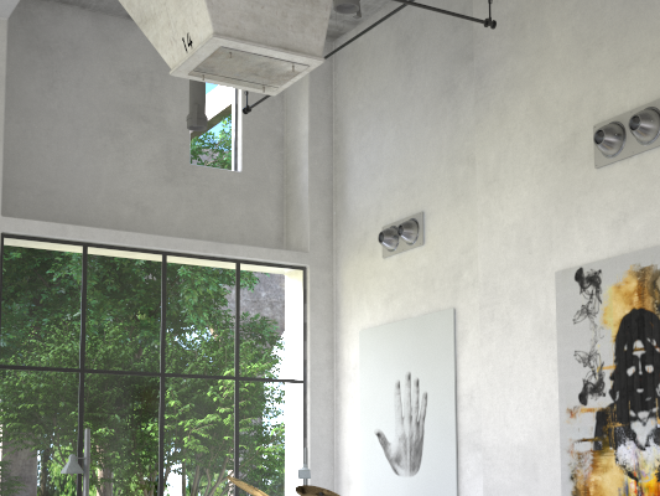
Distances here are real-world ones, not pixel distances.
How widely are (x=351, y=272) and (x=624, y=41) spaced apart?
6.33 meters

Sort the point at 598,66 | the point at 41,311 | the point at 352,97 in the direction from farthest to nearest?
the point at 41,311
the point at 352,97
the point at 598,66

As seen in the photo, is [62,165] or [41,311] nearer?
[62,165]

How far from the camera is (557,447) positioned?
11277mm

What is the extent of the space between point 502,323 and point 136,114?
7.00 m

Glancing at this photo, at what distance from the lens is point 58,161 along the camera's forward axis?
622 inches

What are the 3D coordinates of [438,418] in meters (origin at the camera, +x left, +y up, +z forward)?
(-1.41, -2.20, 13.91)

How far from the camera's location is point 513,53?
12.7 m

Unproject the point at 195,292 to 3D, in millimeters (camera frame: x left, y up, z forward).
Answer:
(4426, -1469, 35886)

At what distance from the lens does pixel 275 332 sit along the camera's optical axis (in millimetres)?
39579

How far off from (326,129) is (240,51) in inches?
254

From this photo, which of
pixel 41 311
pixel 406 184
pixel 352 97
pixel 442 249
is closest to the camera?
pixel 442 249

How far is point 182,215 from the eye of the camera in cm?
1660

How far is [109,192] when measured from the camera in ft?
52.8

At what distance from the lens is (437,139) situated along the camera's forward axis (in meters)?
14.7

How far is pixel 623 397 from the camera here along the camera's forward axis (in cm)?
1051

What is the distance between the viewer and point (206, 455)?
1306 inches

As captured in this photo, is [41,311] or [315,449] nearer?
[315,449]

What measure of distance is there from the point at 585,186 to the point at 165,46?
4573 millimetres

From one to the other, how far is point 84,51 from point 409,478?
7770 millimetres

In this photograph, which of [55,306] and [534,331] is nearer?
[534,331]

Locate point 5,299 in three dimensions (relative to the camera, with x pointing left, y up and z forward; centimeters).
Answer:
(1002, -162, 3392)

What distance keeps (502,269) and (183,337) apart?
23229 mm
